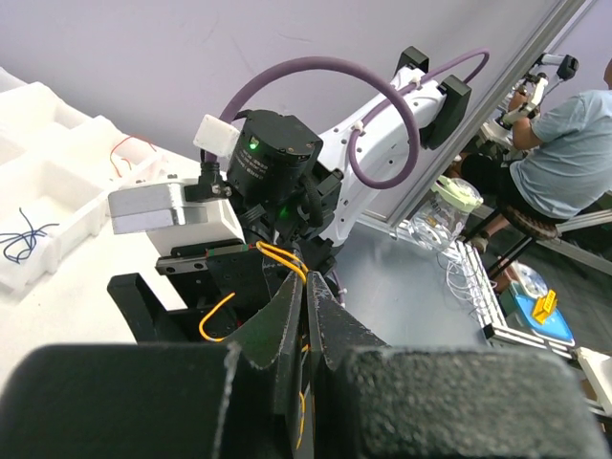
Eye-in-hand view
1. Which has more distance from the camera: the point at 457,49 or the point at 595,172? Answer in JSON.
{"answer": "point at 595,172"}
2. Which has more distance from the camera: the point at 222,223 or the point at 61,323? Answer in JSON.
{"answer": "point at 61,323"}
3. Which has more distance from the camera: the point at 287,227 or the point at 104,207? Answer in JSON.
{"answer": "point at 104,207"}
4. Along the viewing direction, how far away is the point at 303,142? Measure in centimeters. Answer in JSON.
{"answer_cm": 28}
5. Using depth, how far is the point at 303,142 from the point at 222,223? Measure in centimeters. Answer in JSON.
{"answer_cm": 9}
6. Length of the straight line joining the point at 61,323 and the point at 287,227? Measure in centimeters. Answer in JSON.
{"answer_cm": 35}
